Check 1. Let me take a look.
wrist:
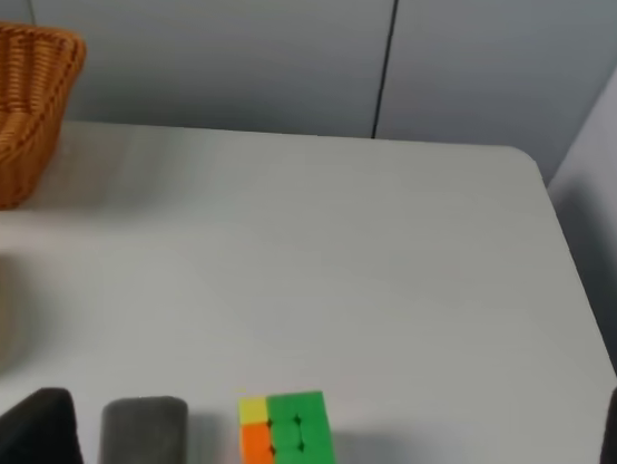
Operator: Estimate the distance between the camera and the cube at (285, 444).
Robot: 372 millimetres
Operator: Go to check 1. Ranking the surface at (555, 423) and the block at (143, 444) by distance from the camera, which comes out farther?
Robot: The surface at (555, 423)
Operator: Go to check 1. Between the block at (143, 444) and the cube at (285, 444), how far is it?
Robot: 96 millimetres
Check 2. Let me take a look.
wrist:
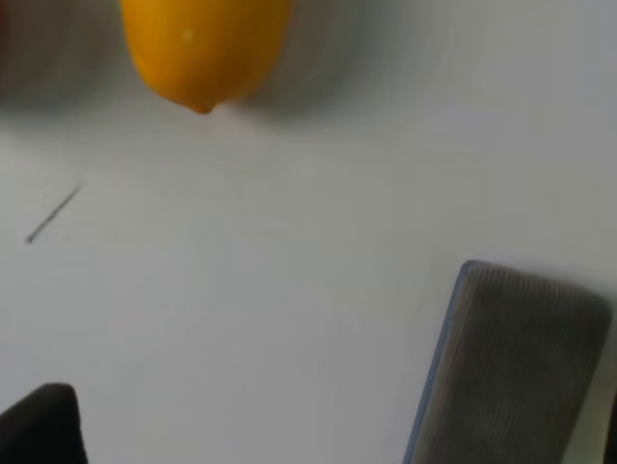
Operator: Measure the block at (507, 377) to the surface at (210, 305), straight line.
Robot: 125 millimetres
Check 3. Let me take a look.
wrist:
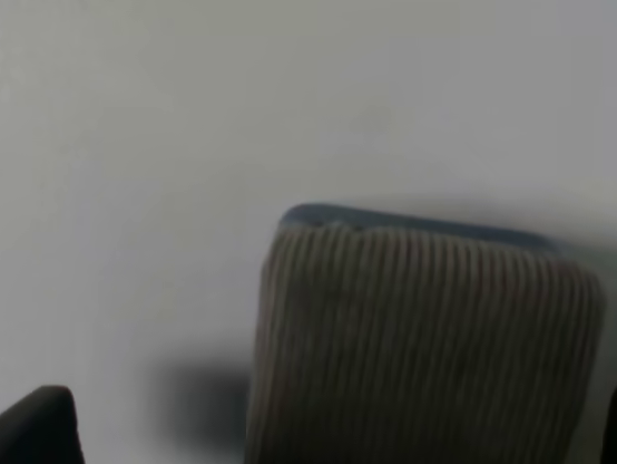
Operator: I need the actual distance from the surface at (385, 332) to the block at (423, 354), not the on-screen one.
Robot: 7 millimetres
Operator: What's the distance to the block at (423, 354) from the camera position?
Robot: 109 millimetres
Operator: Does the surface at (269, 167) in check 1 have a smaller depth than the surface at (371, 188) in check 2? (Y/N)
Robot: N
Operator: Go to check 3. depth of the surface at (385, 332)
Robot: 108 millimetres
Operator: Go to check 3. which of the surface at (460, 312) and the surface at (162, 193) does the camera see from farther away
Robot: The surface at (162, 193)
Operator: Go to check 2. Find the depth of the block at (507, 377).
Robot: 265 millimetres
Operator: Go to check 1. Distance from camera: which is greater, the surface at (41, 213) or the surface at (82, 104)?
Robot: The surface at (82, 104)
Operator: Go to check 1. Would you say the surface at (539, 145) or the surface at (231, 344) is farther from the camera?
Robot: The surface at (539, 145)
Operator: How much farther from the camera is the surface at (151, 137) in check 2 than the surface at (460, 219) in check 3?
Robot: 147 millimetres
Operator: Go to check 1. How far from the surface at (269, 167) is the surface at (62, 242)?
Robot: 190 millimetres
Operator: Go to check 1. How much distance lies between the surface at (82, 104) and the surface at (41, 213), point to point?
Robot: 223 millimetres
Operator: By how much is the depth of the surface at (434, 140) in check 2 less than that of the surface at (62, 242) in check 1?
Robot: 268 millimetres
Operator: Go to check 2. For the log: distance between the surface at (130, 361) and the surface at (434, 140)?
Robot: 159 millimetres
